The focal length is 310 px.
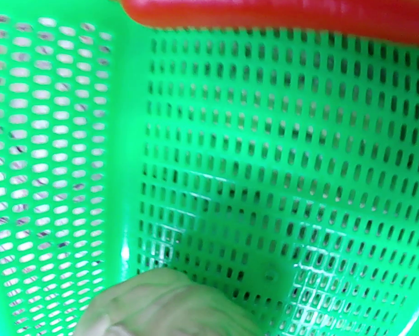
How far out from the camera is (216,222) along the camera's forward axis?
0.534 ft

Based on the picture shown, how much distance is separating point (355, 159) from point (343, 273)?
0.192 feet

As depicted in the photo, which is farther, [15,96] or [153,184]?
[153,184]

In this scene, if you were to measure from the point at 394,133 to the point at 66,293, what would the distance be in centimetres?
20.1

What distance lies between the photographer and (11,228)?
0.124m

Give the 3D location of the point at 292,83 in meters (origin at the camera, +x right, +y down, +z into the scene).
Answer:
(0.040, -0.040, 0.136)

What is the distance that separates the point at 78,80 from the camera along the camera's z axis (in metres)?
0.141

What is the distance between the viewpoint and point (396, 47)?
0.372 feet

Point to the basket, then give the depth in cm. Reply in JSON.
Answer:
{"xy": [307, 188], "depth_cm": 14.2}

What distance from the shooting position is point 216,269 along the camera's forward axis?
0.168 meters

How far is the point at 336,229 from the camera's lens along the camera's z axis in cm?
14.0

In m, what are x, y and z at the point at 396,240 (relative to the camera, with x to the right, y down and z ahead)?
(0.097, 0.033, 0.128)

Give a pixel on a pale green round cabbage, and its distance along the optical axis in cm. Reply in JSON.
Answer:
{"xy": [169, 326], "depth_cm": 10.9}

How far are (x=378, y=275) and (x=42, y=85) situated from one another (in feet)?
0.629

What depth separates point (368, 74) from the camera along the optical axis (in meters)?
0.122

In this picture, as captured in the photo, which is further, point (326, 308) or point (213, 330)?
point (326, 308)

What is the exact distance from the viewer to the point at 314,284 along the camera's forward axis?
0.148m

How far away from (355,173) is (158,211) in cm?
11.1
